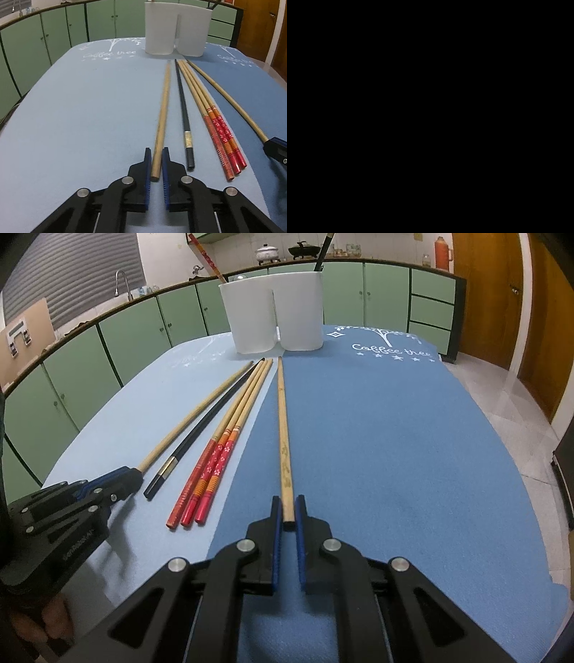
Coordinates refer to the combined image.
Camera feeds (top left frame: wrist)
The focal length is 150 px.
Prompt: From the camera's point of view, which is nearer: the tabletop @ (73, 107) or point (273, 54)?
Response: the tabletop @ (73, 107)

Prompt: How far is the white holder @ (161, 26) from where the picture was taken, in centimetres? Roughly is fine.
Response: 26 centimetres

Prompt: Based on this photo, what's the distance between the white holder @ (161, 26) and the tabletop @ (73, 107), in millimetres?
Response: 233 millimetres

